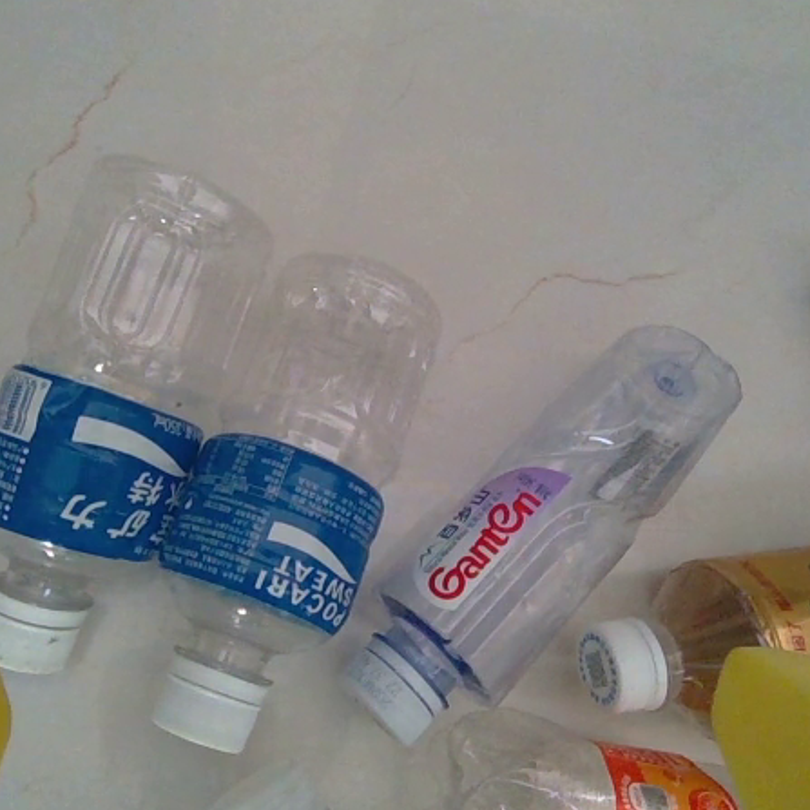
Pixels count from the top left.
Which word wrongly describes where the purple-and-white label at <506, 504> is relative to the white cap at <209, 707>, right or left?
left
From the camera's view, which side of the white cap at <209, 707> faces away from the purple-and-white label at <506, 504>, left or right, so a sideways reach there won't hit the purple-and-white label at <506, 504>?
left
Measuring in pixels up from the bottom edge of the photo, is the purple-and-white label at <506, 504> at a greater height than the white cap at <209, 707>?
yes
